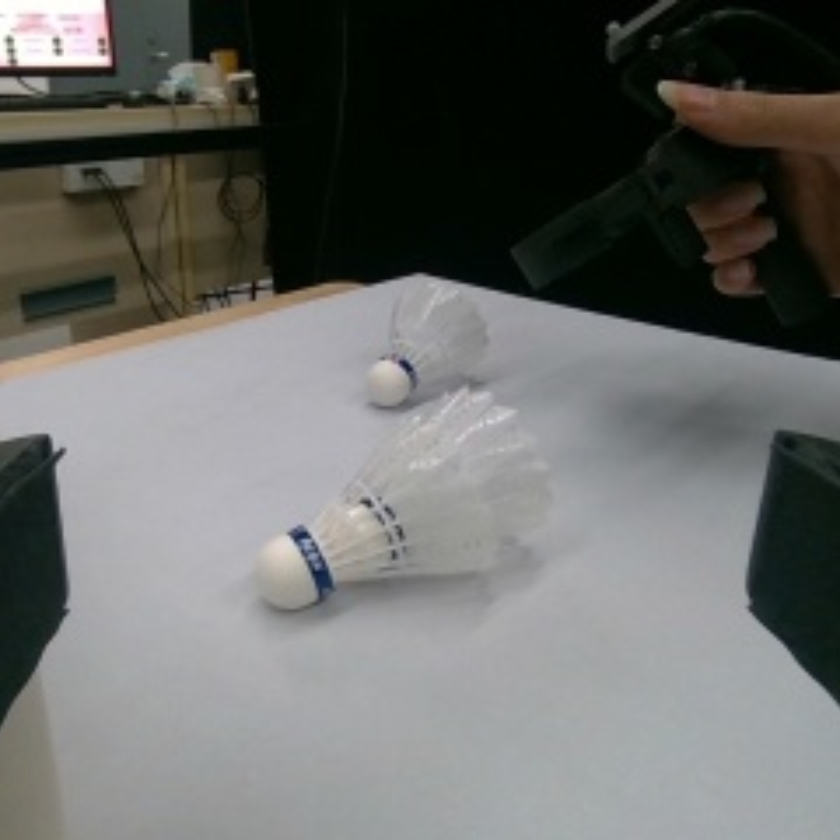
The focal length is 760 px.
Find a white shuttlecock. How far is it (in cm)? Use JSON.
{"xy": [449, 495], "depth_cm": 25.8}
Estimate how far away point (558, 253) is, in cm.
35.4
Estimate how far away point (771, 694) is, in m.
0.225
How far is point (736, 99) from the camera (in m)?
0.316
